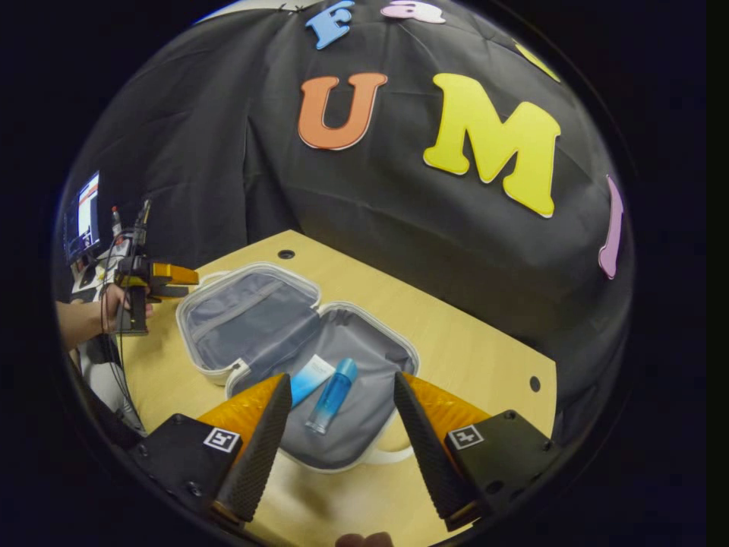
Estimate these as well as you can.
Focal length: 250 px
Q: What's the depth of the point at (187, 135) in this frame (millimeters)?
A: 526 millimeters, roughly.
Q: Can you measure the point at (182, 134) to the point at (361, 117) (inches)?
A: ~22.6 inches
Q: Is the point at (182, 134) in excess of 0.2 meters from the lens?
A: yes
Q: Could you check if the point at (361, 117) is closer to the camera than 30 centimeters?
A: no
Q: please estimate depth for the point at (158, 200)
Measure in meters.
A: Roughly 0.633 meters.
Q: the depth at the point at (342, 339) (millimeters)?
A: 430 millimeters or so.
